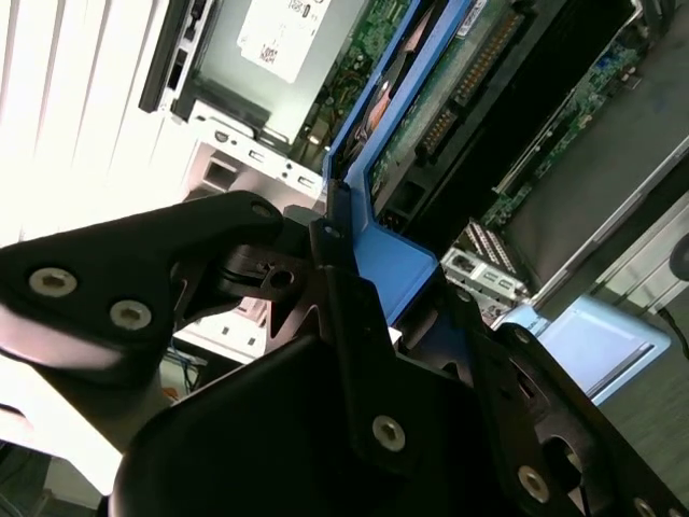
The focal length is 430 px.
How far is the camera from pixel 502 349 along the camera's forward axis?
0.102 meters

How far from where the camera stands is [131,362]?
6.5cm

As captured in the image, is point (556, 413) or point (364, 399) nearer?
point (364, 399)

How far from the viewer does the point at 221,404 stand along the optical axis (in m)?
0.065

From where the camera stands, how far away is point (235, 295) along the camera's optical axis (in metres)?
0.111

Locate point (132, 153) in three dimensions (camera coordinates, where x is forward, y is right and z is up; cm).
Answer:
(47.4, -23.6, 11.5)

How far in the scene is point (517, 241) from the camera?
443 millimetres

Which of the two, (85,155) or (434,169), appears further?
(85,155)

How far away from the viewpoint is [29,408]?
0.228 ft

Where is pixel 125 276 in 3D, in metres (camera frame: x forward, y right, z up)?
(0.074, -0.038, -0.004)

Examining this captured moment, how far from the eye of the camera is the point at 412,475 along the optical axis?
6.3 cm

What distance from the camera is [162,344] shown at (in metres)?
0.068

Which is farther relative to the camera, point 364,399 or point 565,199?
point 565,199

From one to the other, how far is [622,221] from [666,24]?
20.0cm

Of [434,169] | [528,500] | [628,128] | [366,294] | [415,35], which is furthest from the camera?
[628,128]

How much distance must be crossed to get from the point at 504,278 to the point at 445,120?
24.2 centimetres

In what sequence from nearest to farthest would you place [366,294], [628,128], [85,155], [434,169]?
[366,294], [434,169], [628,128], [85,155]

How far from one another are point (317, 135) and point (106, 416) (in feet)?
1.254

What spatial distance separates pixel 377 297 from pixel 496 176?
5.8 cm

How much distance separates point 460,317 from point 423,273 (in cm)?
1.9

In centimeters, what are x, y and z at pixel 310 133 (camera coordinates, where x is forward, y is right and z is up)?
(41.7, -3.3, 12.1)

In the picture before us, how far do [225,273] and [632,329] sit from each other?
0.600 m

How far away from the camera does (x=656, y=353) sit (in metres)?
0.558
